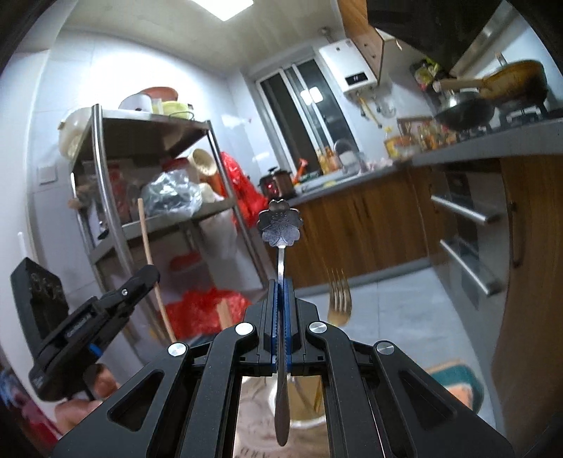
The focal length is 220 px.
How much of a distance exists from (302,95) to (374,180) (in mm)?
1333

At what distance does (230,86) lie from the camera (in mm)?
1900

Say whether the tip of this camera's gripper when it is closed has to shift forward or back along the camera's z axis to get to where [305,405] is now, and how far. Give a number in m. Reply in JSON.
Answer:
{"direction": "forward", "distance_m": 0.041}

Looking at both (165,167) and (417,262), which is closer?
(165,167)

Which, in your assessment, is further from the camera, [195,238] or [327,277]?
[327,277]

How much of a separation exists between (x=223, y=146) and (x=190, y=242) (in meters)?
0.940

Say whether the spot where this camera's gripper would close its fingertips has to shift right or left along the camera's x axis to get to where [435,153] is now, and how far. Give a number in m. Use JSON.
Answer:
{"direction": "right", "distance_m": 0.533}

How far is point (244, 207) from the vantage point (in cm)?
143.1

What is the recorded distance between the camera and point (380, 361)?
0.191ft

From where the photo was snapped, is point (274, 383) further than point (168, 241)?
No

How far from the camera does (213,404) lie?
0.044m

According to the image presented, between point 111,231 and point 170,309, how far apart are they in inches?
15.63

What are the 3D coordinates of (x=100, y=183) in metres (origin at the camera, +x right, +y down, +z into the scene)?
(-0.461, -0.127, 0.397)

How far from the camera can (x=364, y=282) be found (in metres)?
1.526

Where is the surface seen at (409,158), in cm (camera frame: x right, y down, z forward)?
(68.8, -40.3, 97.9)

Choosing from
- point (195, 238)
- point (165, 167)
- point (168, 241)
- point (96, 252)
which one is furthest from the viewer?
point (195, 238)

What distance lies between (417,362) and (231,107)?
242.9cm

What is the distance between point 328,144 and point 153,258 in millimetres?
1852

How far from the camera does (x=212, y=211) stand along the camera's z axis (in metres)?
0.762

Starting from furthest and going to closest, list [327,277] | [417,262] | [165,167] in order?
[327,277]
[417,262]
[165,167]

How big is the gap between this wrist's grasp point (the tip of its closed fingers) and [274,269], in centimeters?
166.3

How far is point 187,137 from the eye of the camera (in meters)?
0.853

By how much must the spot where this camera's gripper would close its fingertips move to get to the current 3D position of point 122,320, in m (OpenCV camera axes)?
(-0.179, 0.061, 0.050)

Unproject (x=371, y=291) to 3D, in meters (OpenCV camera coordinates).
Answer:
(0.636, 0.416, 1.412)

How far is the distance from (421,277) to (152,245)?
1.635 meters

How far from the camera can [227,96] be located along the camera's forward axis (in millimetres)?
1852

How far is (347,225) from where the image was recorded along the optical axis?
4.819ft
